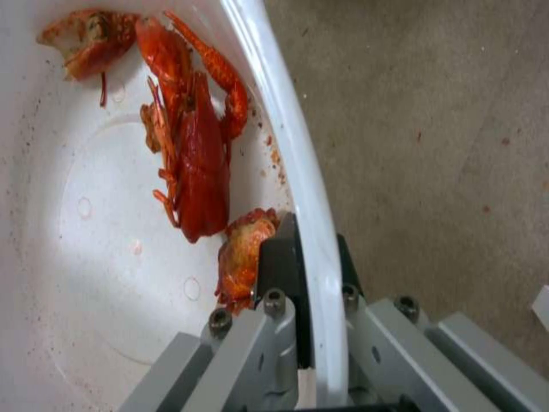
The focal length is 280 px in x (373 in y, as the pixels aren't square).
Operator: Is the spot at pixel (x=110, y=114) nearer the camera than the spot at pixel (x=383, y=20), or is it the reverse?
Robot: spot at pixel (x=110, y=114)
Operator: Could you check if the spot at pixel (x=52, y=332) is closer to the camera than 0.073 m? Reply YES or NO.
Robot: NO
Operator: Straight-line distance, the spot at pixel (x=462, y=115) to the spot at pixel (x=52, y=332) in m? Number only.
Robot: 0.742
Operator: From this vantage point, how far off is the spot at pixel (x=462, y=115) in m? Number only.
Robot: 0.616
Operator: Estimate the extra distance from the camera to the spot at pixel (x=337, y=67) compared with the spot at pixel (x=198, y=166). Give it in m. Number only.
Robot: 0.553
